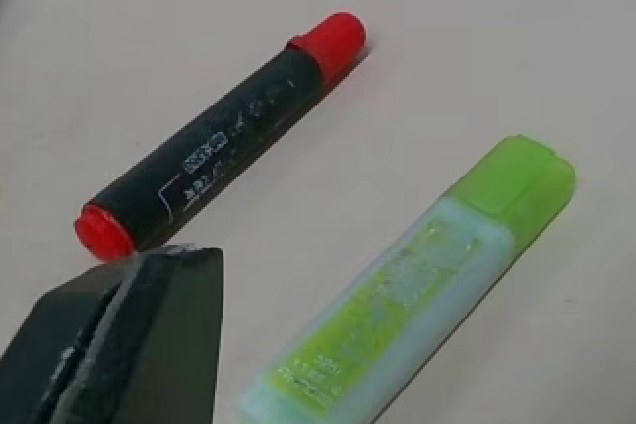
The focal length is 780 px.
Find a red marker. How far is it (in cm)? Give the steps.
Pixel: (156, 198)
Endpoints: (205, 111), (247, 164)
Span in the image = √((247 - 205)² + (164 - 111)²) = 68 px
Real span ≈ 1.7 cm
Depth = focal length · real span / span in the image = 780 · 1.7 / 68 = 19.5 cm
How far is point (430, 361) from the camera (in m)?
0.165
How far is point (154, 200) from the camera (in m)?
0.184
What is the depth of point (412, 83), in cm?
24.2
